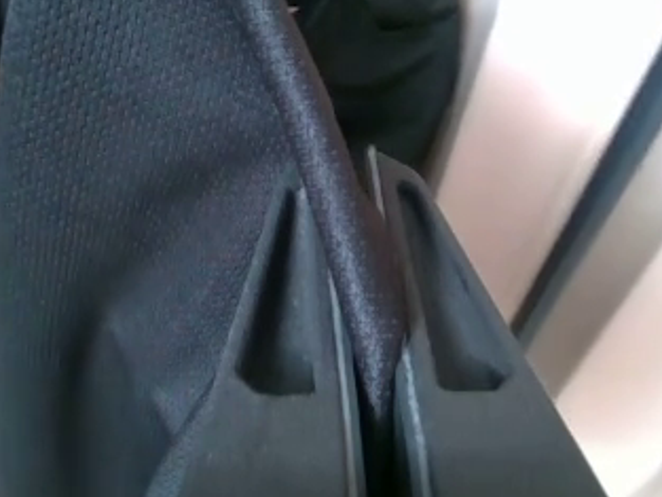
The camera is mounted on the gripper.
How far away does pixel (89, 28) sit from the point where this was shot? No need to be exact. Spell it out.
One hundred eighteen millimetres
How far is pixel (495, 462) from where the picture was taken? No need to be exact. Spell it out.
Seventy-six millimetres
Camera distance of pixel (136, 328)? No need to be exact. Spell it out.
One hundred fifty-four millimetres
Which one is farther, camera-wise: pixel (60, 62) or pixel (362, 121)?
Pixel (362, 121)
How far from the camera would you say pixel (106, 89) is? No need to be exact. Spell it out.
One hundred twenty-four millimetres
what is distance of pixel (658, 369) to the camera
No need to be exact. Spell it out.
Six hundred fifty-three millimetres
